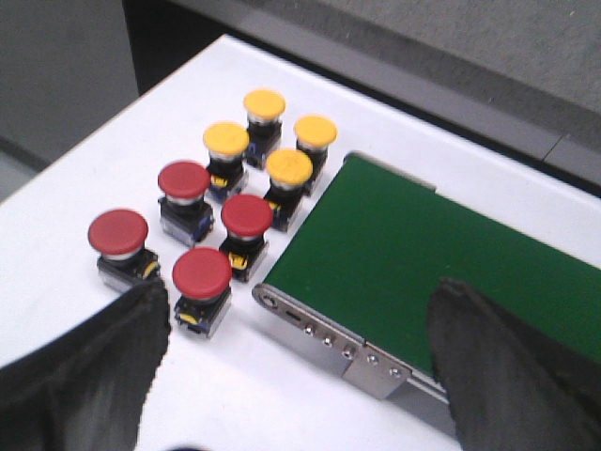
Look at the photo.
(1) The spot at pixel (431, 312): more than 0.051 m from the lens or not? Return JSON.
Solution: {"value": true}
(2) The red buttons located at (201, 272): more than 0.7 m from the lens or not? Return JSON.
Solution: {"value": false}
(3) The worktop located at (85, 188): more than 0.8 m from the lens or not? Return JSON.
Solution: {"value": false}
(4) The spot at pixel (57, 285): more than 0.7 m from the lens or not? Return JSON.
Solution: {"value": false}
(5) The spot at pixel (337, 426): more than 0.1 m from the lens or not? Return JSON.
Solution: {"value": true}
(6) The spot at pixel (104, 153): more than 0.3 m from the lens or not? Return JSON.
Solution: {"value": true}
